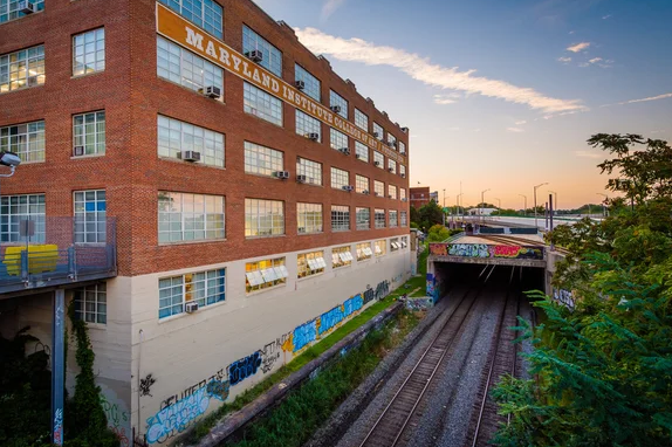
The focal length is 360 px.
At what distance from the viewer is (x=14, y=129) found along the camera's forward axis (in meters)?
16.4

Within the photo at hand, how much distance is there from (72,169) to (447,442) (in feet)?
64.2

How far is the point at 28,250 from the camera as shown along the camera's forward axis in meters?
11.5

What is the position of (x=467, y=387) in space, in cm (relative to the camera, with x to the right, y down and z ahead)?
(720, 899, 1972)

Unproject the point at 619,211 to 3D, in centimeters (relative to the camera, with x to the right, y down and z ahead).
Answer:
(1209, -53, 1535)

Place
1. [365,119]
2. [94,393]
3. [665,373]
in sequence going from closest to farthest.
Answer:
[665,373] < [94,393] < [365,119]

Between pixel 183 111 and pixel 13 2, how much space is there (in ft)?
31.6

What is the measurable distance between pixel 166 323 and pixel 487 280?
153 ft

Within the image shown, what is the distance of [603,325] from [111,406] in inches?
631

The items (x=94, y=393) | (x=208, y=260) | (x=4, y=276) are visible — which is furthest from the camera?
(x=208, y=260)

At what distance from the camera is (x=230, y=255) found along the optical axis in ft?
59.6

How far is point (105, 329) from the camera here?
44.9 feet

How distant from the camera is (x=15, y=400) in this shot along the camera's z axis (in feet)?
43.4

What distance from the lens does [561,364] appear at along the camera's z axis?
5.85 meters

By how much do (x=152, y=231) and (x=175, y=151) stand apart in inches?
146

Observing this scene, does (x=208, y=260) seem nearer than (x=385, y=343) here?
Yes

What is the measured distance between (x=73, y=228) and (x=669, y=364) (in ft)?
56.3

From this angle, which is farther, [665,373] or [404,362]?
[404,362]

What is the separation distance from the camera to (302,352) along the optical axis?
79.3 ft

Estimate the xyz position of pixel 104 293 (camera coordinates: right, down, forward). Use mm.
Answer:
(-9052, 2720, 13917)

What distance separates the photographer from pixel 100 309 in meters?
14.1

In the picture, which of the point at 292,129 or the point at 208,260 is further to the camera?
the point at 292,129

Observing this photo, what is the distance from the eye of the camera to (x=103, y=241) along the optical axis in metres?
14.5
